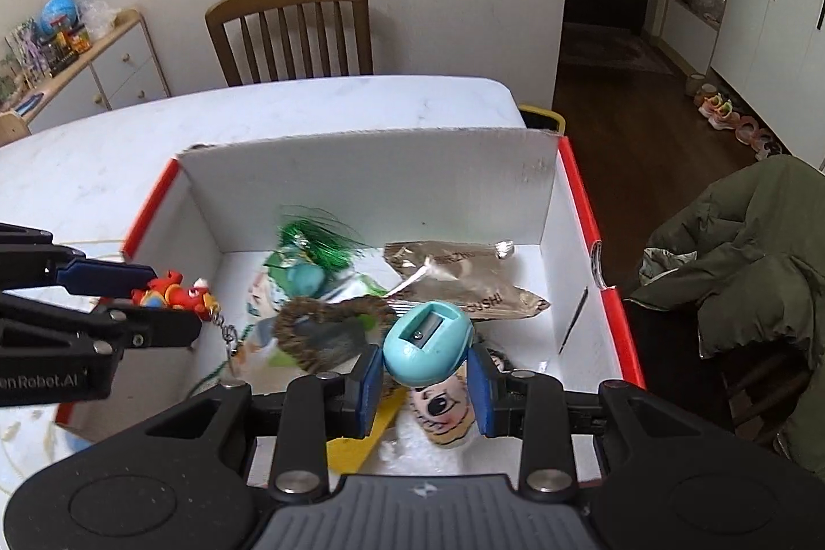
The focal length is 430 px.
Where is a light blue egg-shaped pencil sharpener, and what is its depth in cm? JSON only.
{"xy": [427, 342], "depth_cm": 13.2}
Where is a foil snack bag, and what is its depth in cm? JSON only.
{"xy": [457, 284], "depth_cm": 24.7}
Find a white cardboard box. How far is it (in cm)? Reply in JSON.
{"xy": [371, 180], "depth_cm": 29.9}
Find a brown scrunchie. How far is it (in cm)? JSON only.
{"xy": [320, 330], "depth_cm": 23.3}
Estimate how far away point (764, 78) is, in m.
1.425
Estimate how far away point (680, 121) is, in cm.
180.1
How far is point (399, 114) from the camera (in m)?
0.479
